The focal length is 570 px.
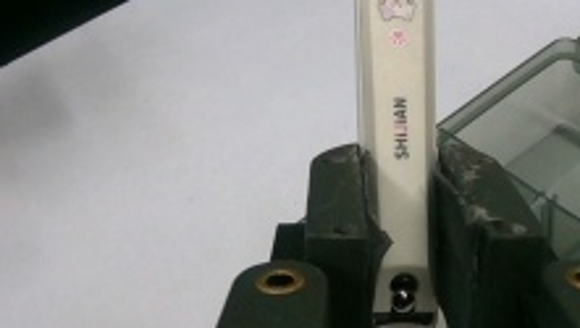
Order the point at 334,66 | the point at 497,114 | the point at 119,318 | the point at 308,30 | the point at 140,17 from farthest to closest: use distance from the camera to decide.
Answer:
the point at 140,17 → the point at 308,30 → the point at 334,66 → the point at 119,318 → the point at 497,114

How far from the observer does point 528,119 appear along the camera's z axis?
21.5 cm

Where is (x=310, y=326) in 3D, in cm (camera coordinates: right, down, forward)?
(0.3, 1.9, 6.5)

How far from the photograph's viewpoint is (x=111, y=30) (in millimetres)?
433

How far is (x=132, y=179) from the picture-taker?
29.7 centimetres

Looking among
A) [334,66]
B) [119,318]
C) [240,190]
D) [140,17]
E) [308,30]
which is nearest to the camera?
[119,318]

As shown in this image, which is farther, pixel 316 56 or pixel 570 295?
pixel 316 56

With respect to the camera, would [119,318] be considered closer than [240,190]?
Yes

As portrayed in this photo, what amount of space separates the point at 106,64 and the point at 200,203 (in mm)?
174

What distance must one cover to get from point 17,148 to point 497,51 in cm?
27.7

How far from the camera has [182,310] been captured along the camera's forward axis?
22.6cm

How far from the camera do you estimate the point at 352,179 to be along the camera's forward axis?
95 millimetres

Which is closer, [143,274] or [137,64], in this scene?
[143,274]

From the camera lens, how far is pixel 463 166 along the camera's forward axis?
0.319 ft

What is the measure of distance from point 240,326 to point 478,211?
3.9 cm

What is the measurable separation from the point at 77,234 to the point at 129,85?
0.12 m

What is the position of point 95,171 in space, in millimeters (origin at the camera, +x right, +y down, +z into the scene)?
(-100, 5, 313)

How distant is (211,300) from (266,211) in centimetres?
4.6

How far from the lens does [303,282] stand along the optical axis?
74 mm

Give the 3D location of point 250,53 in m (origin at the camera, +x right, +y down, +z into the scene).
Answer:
(-0.022, -0.065, 0.349)

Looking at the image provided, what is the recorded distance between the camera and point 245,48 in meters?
0.36

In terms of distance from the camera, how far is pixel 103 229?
10.88 inches

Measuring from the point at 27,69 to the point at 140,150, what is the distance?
0.17 metres
